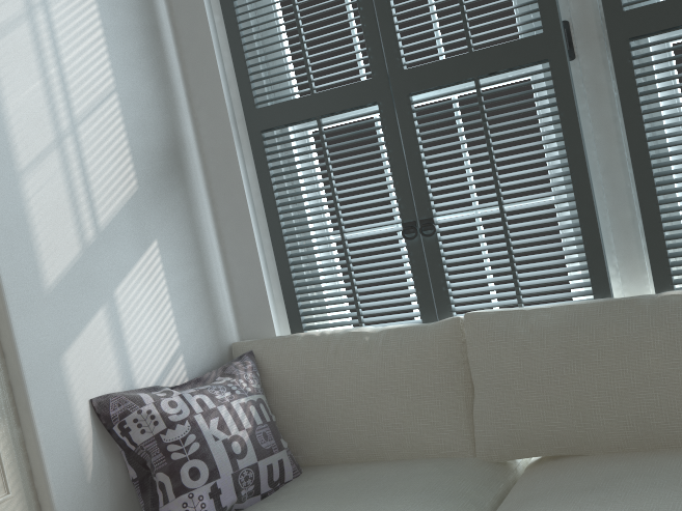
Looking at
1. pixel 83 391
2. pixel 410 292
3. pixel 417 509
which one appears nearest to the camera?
pixel 417 509

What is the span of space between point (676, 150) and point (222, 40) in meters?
1.22

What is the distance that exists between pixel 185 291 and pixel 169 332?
0.42 feet

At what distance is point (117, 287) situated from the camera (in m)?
2.18

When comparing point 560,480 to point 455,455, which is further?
point 455,455

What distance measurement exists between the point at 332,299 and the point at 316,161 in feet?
1.25

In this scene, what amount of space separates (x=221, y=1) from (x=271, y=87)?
0.85 ft

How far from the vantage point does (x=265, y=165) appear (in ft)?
8.05

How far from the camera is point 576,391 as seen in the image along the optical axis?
6.62 feet

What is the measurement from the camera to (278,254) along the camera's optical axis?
2478 mm

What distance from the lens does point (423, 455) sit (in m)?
2.21

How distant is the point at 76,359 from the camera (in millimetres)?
2032

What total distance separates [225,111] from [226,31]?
0.70ft

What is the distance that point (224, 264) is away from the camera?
8.46ft

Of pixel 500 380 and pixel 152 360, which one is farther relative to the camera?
pixel 152 360

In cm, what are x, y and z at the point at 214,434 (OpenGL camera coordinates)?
(-29, -41, -212)

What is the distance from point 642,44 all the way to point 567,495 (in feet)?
3.27

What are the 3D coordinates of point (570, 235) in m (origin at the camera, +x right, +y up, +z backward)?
(0.53, 0.05, -2.12)

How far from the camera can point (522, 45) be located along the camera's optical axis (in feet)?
6.87

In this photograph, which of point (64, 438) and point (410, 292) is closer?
point (64, 438)

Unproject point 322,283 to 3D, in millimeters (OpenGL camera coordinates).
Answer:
(-50, -74, -2432)

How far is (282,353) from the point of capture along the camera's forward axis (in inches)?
95.8

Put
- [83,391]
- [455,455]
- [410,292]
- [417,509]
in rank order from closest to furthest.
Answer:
[417,509] < [83,391] < [455,455] < [410,292]
